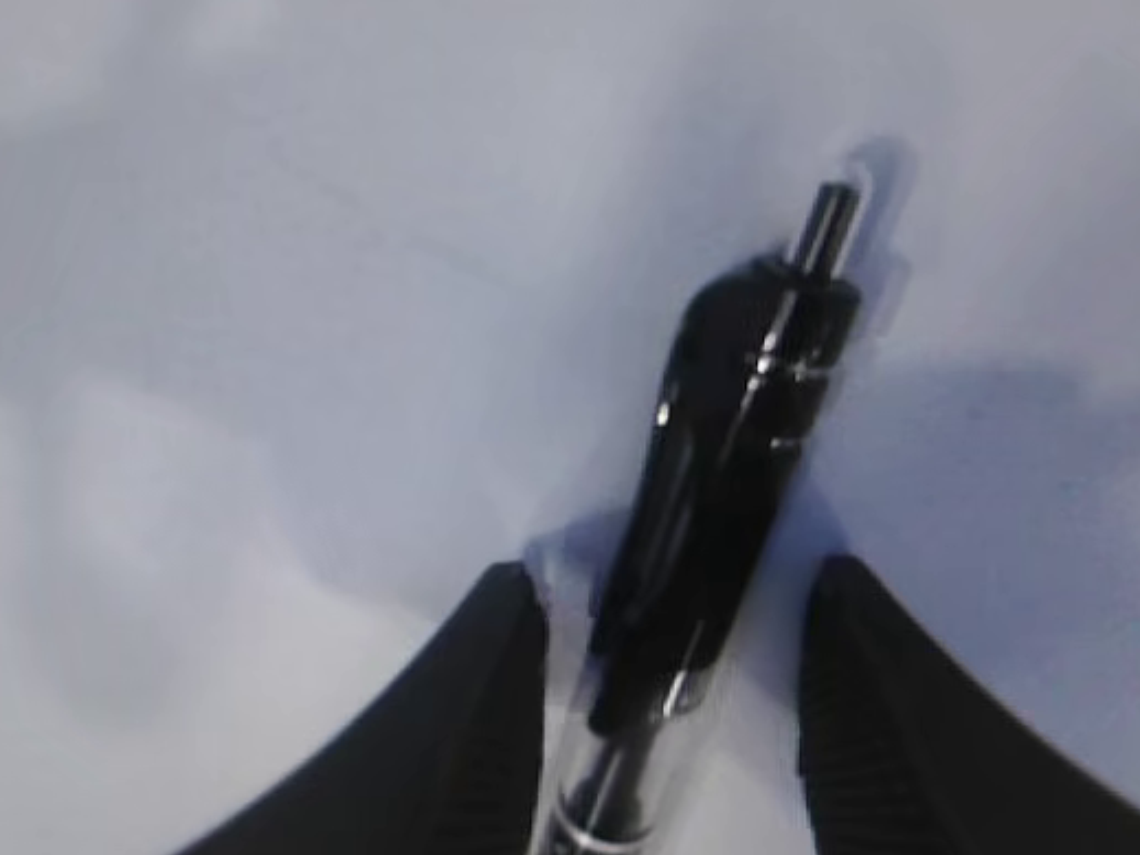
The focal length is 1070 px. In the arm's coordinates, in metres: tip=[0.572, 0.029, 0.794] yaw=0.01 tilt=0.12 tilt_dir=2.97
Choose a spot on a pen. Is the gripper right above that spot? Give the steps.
Pen: at (761, 339)
Spot straight below the gripper: (664, 590)
Gap right in the image ≈ 0.009 m
Gap up in the image ≈ 0.035 m
Image right, in the arm's axes = (cos(yaw), sin(yaw)) = (cos(0.01), sin(0.01)) = (1.000, 0.010)
Image up, in the arm's axes = (-sin(yaw), cos(yaw)) = (-0.010, 1.000)
Move = gap right × image right + gap up × image up = 0.009 × (1.000, 0.010) + 0.035 × (-0.010, 1.000) = (0.009, 0.035) m
Target = tip + move = (0.572, 0.029) + (0.009, 0.035) = (0.581, 0.064) m
Length of the move = √(0.009² + 0.035²) = 0.036 m
Lined up (within 0.02 m)? 0.036 ≥ 0.02, so no
